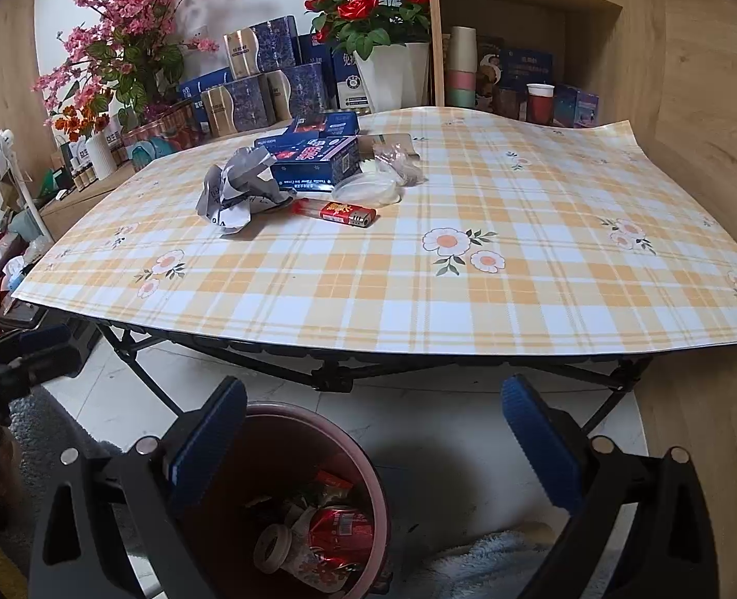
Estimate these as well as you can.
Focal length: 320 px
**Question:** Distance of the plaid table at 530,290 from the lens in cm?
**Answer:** 20.0 centimetres.

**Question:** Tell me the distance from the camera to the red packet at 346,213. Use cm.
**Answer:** 27.6 centimetres.

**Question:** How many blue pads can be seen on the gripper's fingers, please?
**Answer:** There are two blue pads.

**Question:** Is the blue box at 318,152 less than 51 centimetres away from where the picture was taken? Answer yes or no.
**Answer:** Yes.

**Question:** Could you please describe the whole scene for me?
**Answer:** A table with a yellow and white checked, flower-patterned cover holds crumpled paper, a blue box, some clear plastic and a small red item. Behind it are stacked boxes, flowering plants and a wooden shelf. Below the table edge, a round bin holds some discarded wrappers, and the gripper's two fingers are in the foreground.

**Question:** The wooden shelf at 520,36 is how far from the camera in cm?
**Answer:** 60.4 centimetres.

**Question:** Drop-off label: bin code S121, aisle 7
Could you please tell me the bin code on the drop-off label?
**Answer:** S121

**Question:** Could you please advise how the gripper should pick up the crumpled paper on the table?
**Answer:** Pinch it gently and lift slowly.

